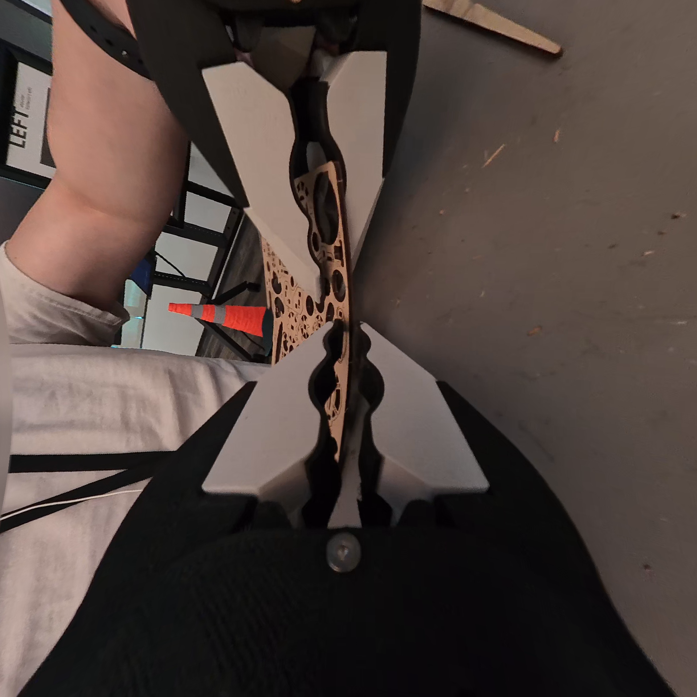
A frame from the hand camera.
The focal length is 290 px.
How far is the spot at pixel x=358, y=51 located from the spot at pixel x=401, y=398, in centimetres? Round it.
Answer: 12 centimetres.
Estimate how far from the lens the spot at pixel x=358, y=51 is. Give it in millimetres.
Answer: 100 millimetres.
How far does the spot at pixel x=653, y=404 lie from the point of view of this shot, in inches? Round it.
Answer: 3 inches.
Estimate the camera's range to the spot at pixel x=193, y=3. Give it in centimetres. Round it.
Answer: 8 centimetres.
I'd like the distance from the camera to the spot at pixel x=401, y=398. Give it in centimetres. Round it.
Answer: 9 centimetres.
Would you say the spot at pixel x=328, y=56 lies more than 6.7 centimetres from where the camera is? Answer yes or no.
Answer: Yes.
